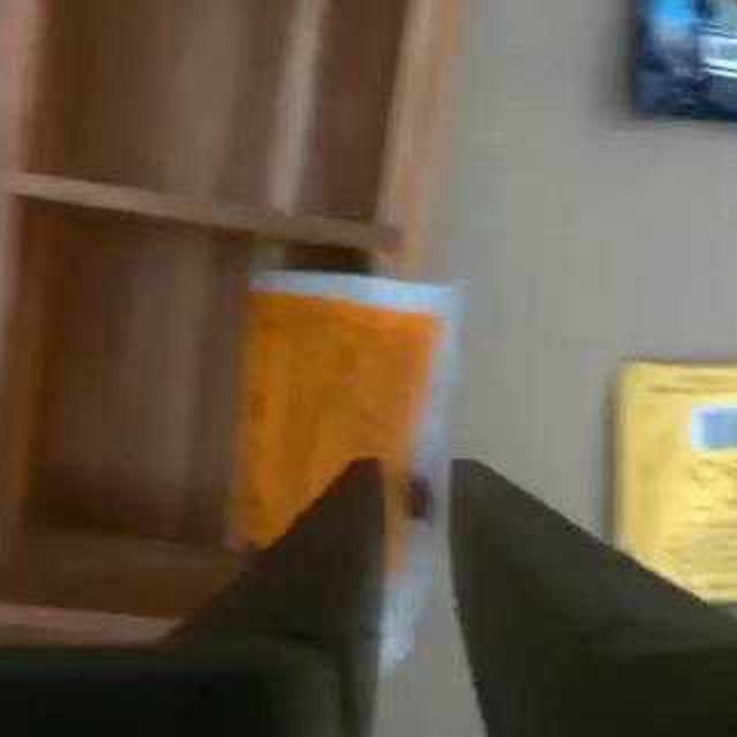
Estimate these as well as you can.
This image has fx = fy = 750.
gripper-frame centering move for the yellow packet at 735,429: Right by 3.5 inches / down by 1.1 inches
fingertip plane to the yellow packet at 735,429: 3.2 inches
